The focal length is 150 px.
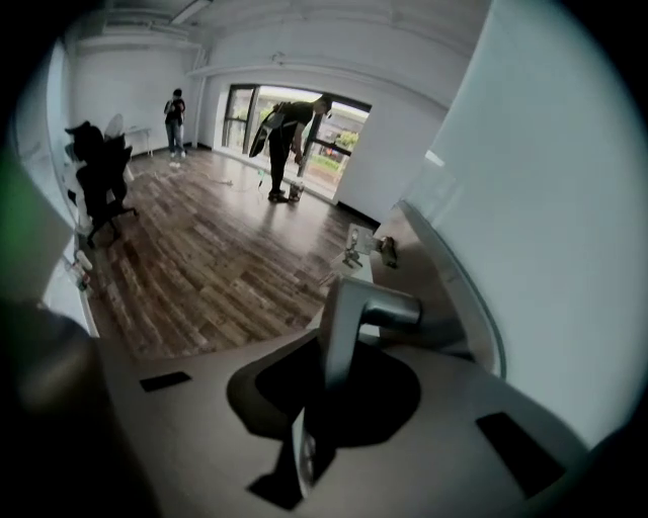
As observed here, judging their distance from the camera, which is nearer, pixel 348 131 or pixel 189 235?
pixel 189 235

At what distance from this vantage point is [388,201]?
90.41 inches

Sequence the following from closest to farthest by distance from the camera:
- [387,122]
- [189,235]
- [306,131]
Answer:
[189,235] → [387,122] → [306,131]

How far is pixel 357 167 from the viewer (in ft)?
7.228

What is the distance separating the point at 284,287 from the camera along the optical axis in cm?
119.1

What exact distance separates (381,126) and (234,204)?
2269mm

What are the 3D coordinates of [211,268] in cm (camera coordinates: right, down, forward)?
(-90.9, 11.1, 105.3)

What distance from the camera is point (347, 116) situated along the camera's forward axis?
1931mm

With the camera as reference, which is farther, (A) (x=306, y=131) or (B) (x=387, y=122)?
(A) (x=306, y=131)

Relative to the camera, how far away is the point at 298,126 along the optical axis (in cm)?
139.5

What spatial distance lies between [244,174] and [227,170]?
37.2 centimetres

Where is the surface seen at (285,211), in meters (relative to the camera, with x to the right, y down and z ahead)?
(-0.536, -0.577, 1.974)

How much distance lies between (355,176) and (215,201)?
209.1 cm

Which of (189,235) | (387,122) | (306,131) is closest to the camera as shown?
(189,235)

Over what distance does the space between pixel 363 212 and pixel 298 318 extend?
214.3 centimetres

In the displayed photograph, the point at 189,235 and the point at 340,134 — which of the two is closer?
the point at 189,235

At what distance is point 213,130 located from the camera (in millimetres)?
2607

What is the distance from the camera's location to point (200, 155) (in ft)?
8.454

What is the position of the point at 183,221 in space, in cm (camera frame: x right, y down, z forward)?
(-147.8, -35.4, 124.4)

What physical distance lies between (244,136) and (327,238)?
10.580 feet

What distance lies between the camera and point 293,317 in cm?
104.6

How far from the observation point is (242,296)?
3.308ft

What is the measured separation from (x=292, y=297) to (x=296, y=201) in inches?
63.85
